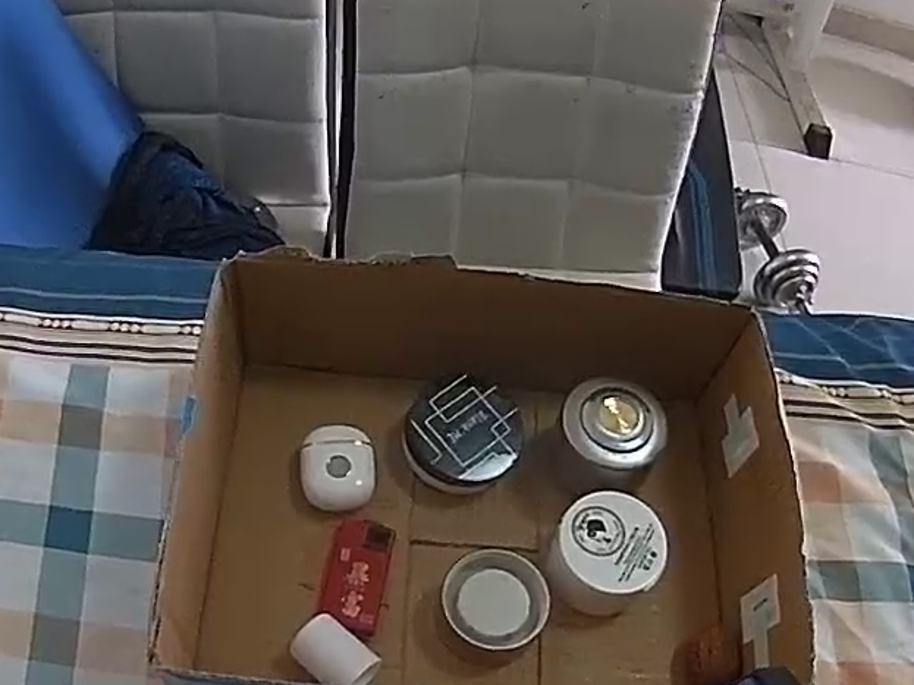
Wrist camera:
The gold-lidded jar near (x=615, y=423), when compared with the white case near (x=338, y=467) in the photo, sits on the right.
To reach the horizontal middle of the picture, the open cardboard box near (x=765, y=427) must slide left.
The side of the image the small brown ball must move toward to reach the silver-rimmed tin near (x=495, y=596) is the left.
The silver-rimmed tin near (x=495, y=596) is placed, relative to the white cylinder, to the right in this shot.
